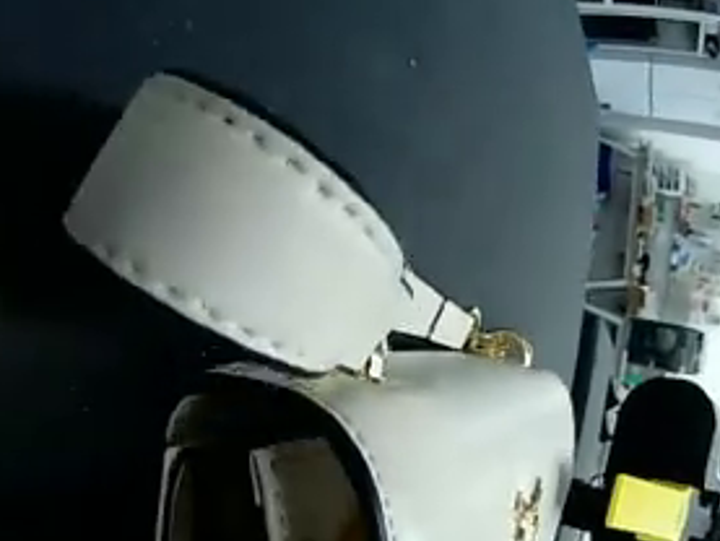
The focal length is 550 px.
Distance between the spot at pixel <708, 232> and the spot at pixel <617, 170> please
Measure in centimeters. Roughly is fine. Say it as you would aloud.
One hundred twelve centimetres.
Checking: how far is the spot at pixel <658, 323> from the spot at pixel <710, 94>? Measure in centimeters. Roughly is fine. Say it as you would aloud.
Two hundred four centimetres.
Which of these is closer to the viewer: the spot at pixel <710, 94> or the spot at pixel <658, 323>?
The spot at pixel <710, 94>.
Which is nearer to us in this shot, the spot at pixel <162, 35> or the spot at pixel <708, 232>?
The spot at pixel <162, 35>.
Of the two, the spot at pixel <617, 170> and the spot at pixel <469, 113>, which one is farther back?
The spot at pixel <617, 170>.
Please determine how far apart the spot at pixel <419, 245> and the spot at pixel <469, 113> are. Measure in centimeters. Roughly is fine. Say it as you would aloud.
Eight centimetres.
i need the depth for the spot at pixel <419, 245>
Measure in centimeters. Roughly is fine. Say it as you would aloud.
Nineteen centimetres.
